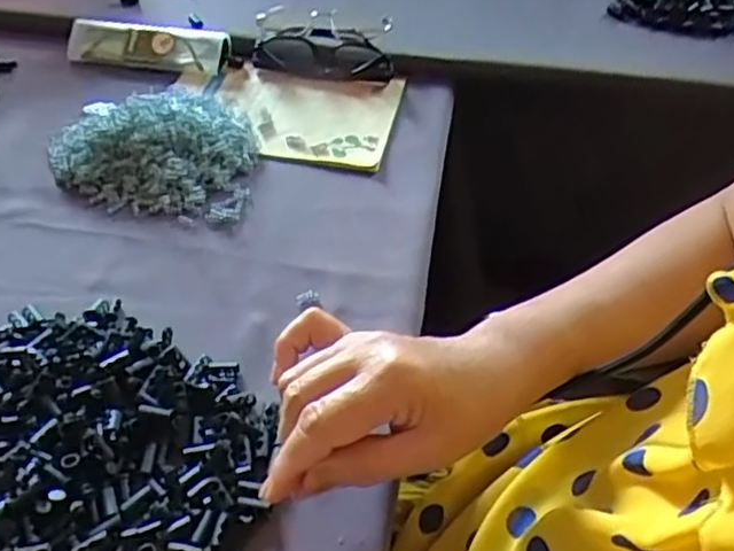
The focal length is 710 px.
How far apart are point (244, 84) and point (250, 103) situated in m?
0.043

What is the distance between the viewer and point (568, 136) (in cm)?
73.8

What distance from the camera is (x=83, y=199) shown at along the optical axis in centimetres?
55.2

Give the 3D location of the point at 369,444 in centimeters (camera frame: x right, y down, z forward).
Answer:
(0.1, 8.0, 33.6)

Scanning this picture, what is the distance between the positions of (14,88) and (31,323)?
32.6cm

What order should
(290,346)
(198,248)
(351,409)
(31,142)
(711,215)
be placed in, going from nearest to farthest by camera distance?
(351,409)
(290,346)
(711,215)
(198,248)
(31,142)

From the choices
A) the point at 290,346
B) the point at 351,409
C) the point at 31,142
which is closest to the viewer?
the point at 351,409

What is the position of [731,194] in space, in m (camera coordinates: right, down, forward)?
(0.234, -0.052, 0.459)

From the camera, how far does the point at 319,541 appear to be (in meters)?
0.369

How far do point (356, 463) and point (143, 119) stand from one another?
36.1cm

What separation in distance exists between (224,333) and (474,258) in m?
0.374

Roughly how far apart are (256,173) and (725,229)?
1.123 ft

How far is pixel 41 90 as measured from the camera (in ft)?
2.245

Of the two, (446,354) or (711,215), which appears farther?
(711,215)

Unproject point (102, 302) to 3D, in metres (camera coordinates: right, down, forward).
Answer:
(-0.176, 0.018, 0.472)

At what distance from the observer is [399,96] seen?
2.227ft

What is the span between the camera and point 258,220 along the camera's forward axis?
21.38 inches

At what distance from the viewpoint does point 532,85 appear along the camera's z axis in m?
0.698

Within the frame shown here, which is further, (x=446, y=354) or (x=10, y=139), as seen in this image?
(x=10, y=139)

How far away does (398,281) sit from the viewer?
49.7cm

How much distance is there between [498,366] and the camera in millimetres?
362

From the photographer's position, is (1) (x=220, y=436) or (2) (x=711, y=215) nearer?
(1) (x=220, y=436)

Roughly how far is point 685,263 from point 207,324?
302 mm
